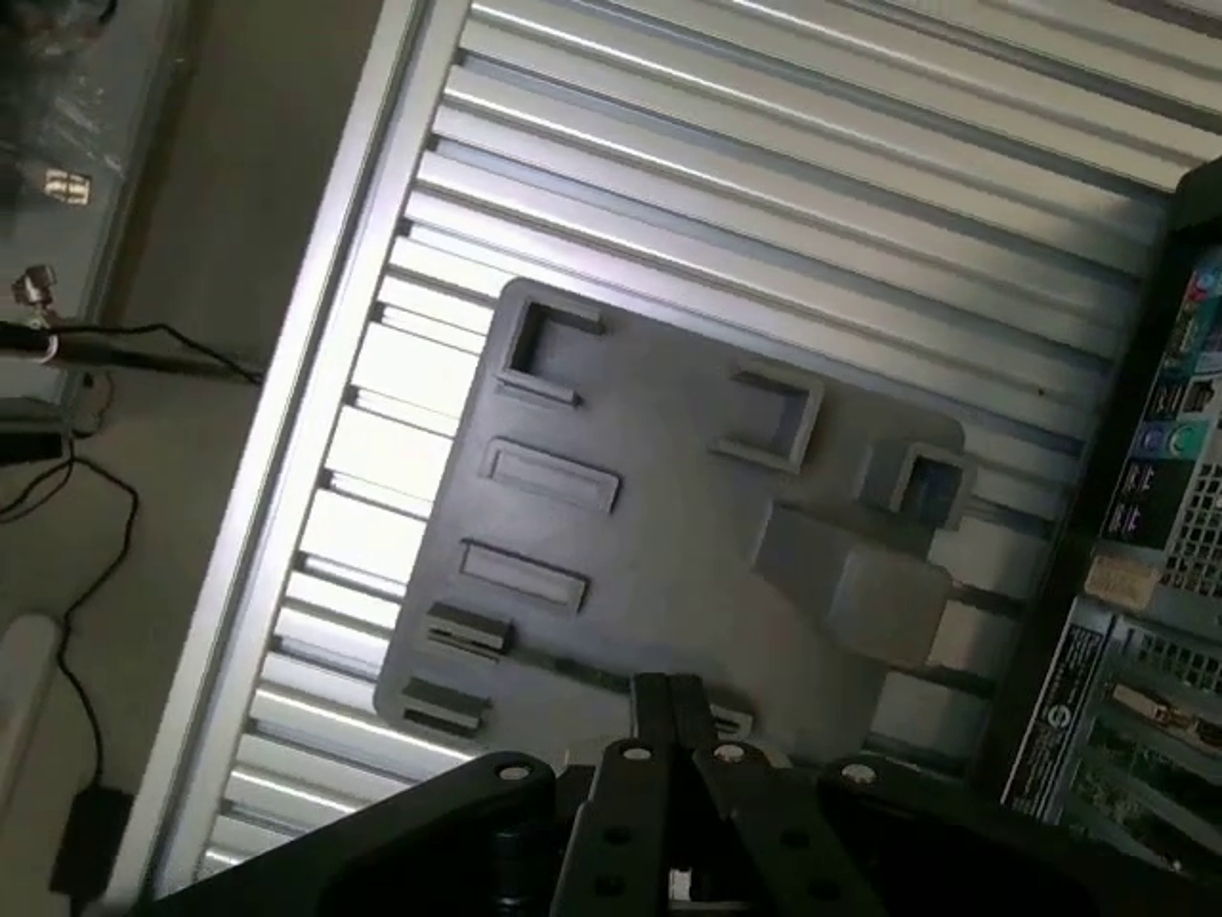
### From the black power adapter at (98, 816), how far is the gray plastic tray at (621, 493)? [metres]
approximately 1.341 m

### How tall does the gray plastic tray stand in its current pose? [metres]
approximately 0.147 m

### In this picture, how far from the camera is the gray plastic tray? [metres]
approximately 0.333 m

